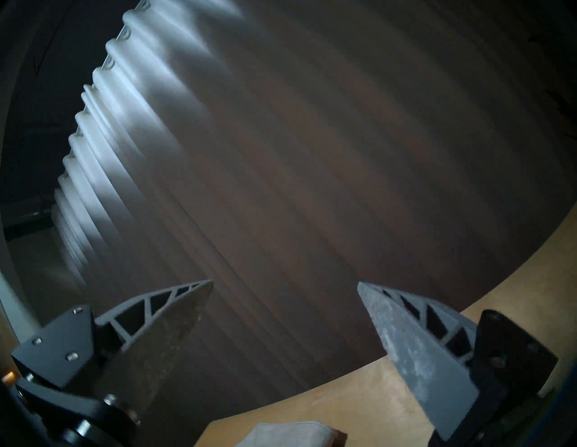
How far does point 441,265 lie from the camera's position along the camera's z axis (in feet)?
2.544

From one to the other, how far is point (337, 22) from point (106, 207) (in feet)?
5.575

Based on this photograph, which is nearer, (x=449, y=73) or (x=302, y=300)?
(x=449, y=73)

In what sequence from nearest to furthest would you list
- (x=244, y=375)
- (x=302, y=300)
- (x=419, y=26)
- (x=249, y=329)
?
(x=419, y=26), (x=302, y=300), (x=249, y=329), (x=244, y=375)

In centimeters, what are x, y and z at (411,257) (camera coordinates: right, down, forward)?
(48.5, 13.5, 80.6)

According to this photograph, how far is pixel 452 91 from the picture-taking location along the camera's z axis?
2.087ft

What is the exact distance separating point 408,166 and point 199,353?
1557 mm

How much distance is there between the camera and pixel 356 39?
701mm

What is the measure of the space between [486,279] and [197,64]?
5.097ft

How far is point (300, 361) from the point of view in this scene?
1.086 metres

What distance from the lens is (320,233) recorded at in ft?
2.980

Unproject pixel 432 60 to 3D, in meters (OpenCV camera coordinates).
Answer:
(0.511, -0.564, 0.632)

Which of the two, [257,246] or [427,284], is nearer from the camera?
[427,284]

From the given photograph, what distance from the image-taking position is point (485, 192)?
0.668m

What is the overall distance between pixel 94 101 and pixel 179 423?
2745 millimetres

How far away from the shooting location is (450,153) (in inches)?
26.93

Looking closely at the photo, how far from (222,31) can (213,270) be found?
115.7 cm

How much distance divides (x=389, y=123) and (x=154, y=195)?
1.207m

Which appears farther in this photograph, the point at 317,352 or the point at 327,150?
the point at 317,352

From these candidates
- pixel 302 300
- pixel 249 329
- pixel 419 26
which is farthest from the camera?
pixel 249 329

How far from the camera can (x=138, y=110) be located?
1.113 meters

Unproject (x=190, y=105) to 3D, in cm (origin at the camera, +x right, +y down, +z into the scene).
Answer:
(-45.7, -56.2, 99.3)

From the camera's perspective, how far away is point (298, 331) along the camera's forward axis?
1.048 meters
